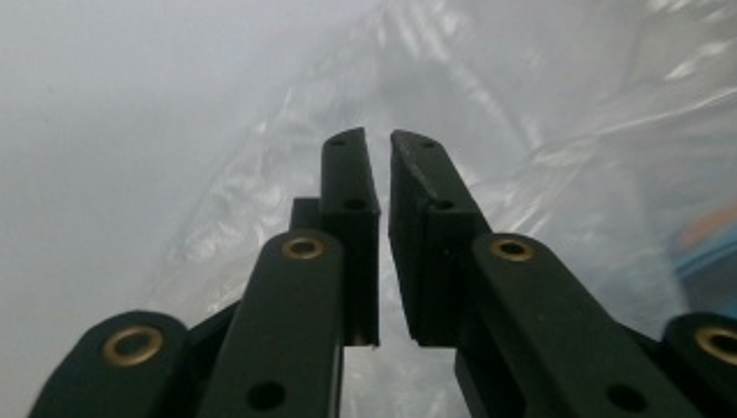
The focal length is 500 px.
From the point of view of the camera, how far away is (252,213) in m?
0.173

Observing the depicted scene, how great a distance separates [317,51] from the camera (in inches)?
8.96

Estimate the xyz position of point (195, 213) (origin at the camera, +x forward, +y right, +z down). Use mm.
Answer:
(165, -58, 2)

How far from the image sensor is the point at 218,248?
0.162m

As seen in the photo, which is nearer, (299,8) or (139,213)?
(139,213)

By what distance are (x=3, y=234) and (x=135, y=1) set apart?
11.9cm

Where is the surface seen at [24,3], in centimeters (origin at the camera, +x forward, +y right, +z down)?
(18.6, -13.6, -8.1)

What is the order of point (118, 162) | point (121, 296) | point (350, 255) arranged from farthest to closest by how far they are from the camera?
point (118, 162) > point (121, 296) > point (350, 255)

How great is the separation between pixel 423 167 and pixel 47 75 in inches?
6.02

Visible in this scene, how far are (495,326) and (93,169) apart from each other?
14.4 centimetres

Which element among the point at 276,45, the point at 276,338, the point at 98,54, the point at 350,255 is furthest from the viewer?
the point at 276,45

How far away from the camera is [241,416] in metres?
0.047

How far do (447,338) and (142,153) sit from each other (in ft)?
0.429

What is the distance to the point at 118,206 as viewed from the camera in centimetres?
15.5

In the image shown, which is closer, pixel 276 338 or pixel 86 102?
pixel 276 338

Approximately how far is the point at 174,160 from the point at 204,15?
0.083 metres

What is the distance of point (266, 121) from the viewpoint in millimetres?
195

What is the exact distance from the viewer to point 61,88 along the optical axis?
0.171 m

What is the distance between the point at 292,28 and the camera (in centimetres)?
23.1

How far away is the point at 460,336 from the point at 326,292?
26 mm

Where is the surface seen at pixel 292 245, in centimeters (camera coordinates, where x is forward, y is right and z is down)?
(7.6, -1.2, 0.6)

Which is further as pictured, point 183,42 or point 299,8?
point 299,8

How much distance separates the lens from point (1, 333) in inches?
4.96
